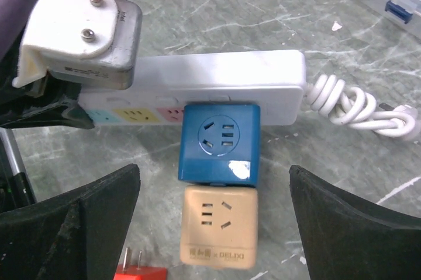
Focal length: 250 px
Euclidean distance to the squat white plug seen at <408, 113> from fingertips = 18.3 centimetres.
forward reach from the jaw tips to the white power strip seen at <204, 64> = 7.3 centimetres.
